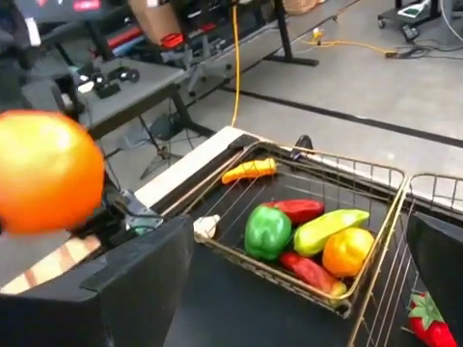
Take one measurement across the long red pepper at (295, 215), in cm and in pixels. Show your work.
Actual size ≈ 4.5 cm
Edge pixels: (294, 200), (296, 225)
Apparent size = sqrt((296 - 294)^2 + (225 - 200)^2) = 25 px
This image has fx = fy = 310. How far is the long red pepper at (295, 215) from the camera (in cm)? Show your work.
Depth = focal length * actual size / apparent size = 310 * 4.5 / 25 = 55.8 cm
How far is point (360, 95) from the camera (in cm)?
251.2
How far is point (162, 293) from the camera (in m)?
0.082
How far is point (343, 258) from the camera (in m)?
0.431
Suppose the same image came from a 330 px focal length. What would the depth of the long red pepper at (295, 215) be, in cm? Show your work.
Depth = focal length * actual size / apparent size = 330 * 4.5 / 25 = 59.4 cm
